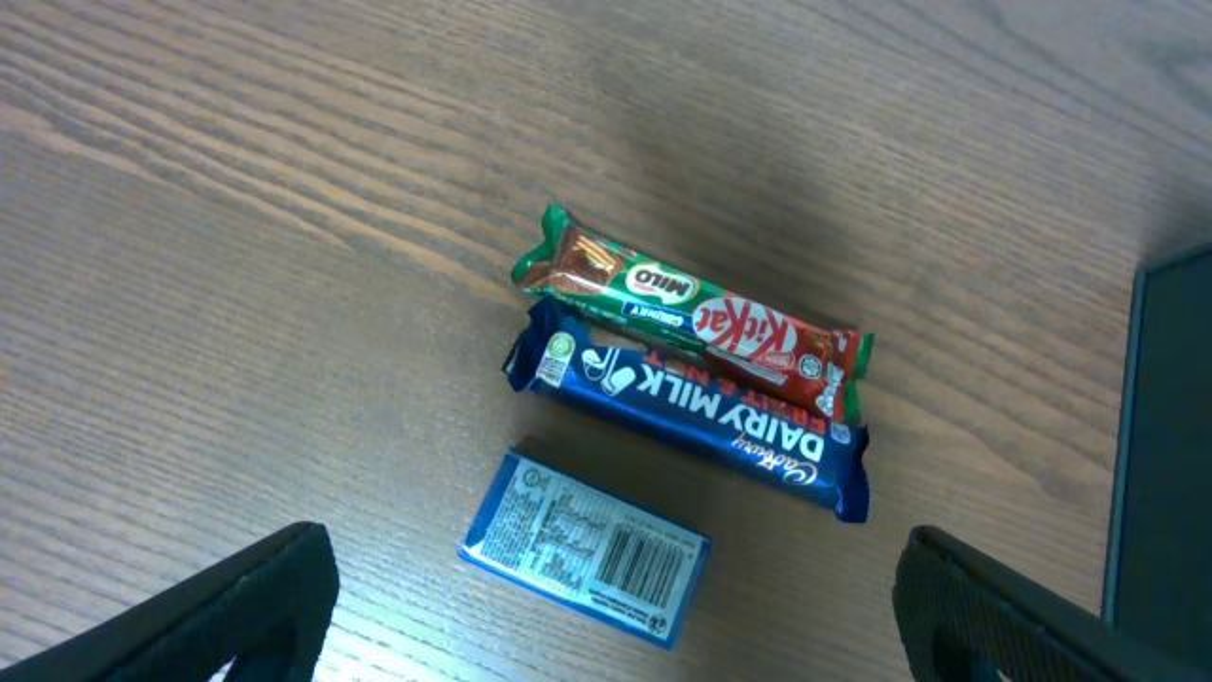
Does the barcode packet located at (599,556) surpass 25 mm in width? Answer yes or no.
yes

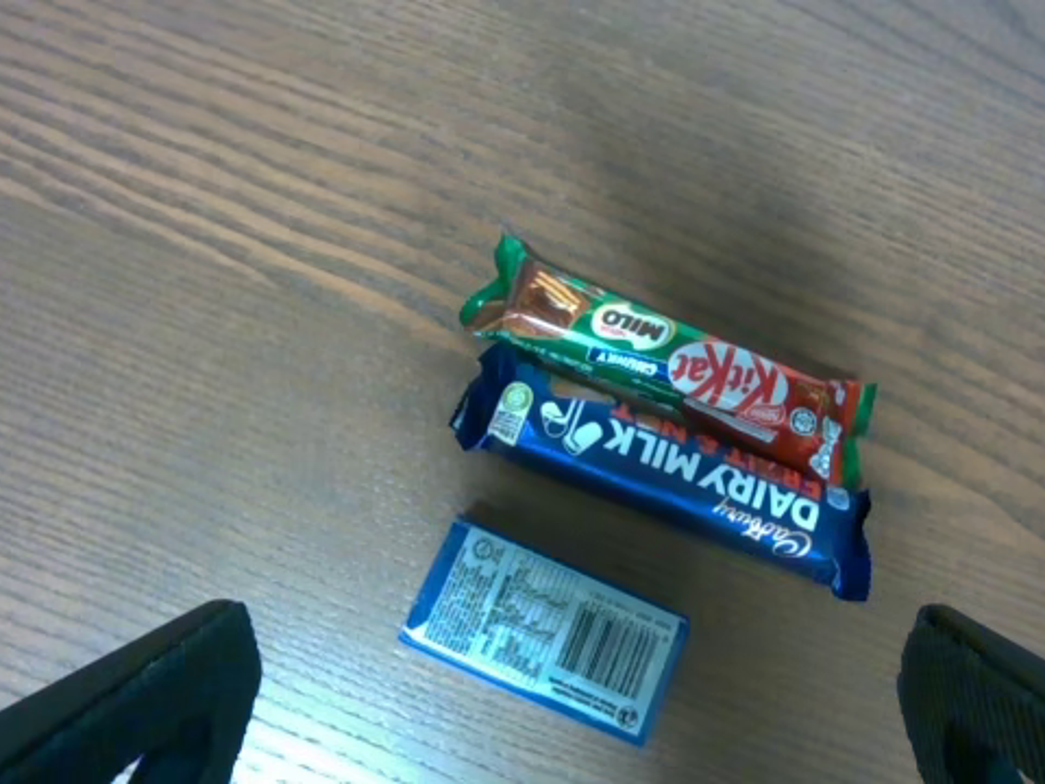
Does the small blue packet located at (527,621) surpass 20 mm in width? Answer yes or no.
yes

